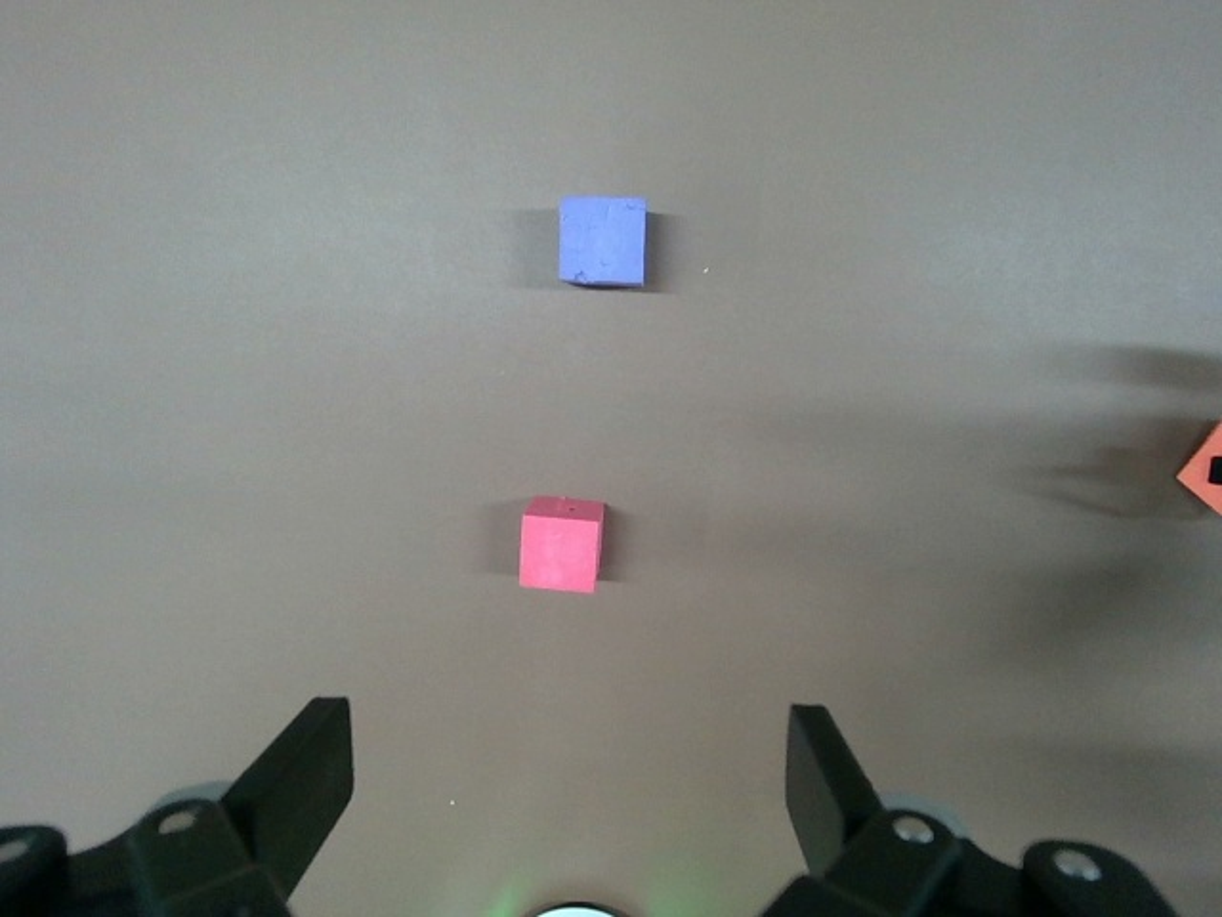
Estimate the red-pink cube @ (x=564, y=543)'s real width, not how big it looks in the image. Use a full sentence.
Answer:
To grasp the red-pink cube @ (x=564, y=543), the gripper must open about 2.5 in.
Checking: how far is the red-pink cube @ (x=564, y=543) from my camera right now? Tell me briefly.
Answer:
The camera depth at the red-pink cube @ (x=564, y=543) is 22.7 in.
depth of the purple-blue cube @ (x=602, y=243)
Use a full sentence.
Answer:
The range from the camera to the purple-blue cube @ (x=602, y=243) is 20.9 in.
